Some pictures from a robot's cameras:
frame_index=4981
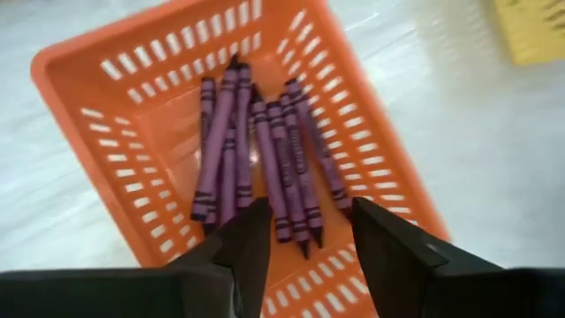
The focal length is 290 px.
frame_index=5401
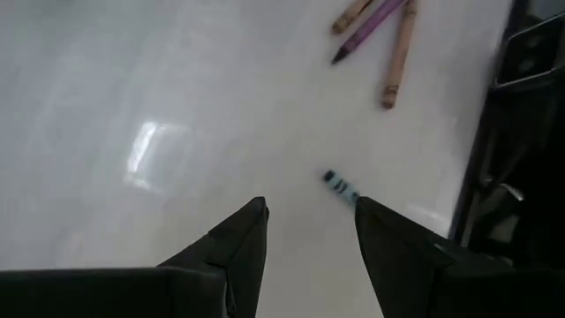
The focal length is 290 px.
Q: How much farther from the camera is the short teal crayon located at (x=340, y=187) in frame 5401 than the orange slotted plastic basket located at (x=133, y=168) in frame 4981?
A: 6.0cm
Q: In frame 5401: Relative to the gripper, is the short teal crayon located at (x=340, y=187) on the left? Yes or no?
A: No
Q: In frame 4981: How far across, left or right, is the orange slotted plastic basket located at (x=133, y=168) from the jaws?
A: Left: 7.8cm
